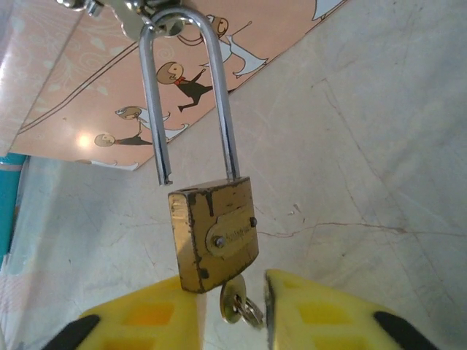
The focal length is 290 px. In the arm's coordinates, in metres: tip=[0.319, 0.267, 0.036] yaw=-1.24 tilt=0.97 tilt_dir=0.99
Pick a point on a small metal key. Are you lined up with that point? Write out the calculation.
Small metal key: at (232, 300)
Spot straight below the gripper: (234, 284)
Gap right in the image: about 0.002 m
Gap up in the image: about -0.005 m
Image right, in the arm's axes = (cos(yaw), sin(yaw)) = (cos(-1.24), sin(-1.24)) = (0.325, -0.946)
Image up, in the arm's axes = (-sin(yaw), cos(yaw)) = (0.946, 0.325)
Move = gap right * image right + gap up * image up = 0.002 * (0.325, -0.946) + (-0.005) * (0.946, 0.325) = (-0.004, -0.004) m
Target = tip + move = (0.319, 0.267) + (-0.004, -0.004) = (0.315, 0.263) m
Length of the move = sqrt((-0.004)^2 + (-0.004)^2) = 0.006 m
Lined up (within 0.02 m)? 0.006 < 0.02, so yes
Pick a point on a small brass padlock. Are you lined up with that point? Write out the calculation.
Small brass padlock: at (215, 233)
Spot straight below the gripper: (234, 284)
Gap right in the image: about 0.011 m (measured in the arm's xy plane; from this camera angle, the point appears left of the landing spot)
Gap up in the image: about 0.015 m
Image right, in the arm's axes = (cos(yaw), sin(yaw)) = (cos(-1.24), sin(-1.24)) = (0.325, -0.946)
Image up, in the arm's axes = (-sin(yaw), cos(yaw)) = (0.946, 0.325)
Move = gap right * image right + gap up * image up = 0.011 * (0.325, -0.946) + 0.015 * (0.946, 0.325) = (0.018, -0.006) m
Target = tip + move = (0.319, 0.267) + (0.018, -0.006) = (0.337, 0.261) m
Length of the move = sqrt(0.018^2 + (-0.006)^2) = 0.019 m
Lined up (within 0.02 m)? 0.019 < 0.02, so yes
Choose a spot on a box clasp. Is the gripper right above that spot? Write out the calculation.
Box clasp: at (157, 18)
Spot straight below the gripper: (234, 284)
Gap right in the image: about 0.004 m
Gap up in the image: about 0.077 m
Image right, in the arm's axes = (cos(yaw), sin(yaw)) = (cos(-1.24), sin(-1.24)) = (0.325, -0.946)
Image up, in the arm's axes = (-sin(yaw), cos(yaw)) = (0.946, 0.325)
Move = gap right * image right + gap up * image up = 0.004 * (0.325, -0.946) + 0.077 * (0.946, 0.325) = (0.074, 0.021) m
Target = tip + move = (0.319, 0.267) + (0.074, 0.021) = (0.393, 0.288) m
Length of the move = sqrt(0.074^2 + 0.021^2) = 0.077 m
Lined up (within 0.02 m)? 0.077 >= 0.02, so no
